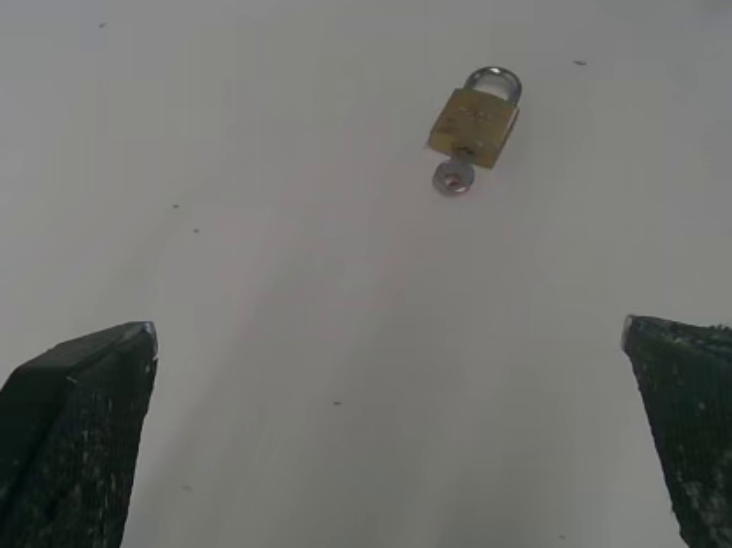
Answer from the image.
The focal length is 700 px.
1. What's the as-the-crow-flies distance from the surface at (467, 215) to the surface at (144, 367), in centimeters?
14.6
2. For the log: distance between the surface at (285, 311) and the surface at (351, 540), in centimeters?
6.9
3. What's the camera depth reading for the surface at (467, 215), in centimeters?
22.4
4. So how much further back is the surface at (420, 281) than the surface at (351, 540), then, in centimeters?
4.4
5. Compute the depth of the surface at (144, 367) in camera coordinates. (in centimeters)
9.7
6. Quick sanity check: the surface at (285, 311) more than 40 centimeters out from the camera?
no
